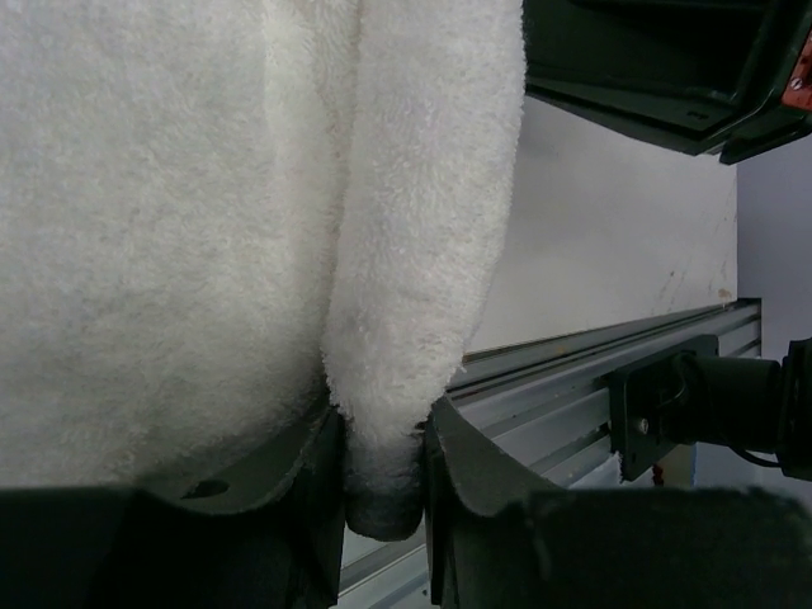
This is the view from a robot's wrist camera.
Prompt: if the hand moves 7 cm straight ahead, does it still fall short of the white towel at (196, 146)
Response: no

Prompt: is the gripper right of the white towel
Response: yes

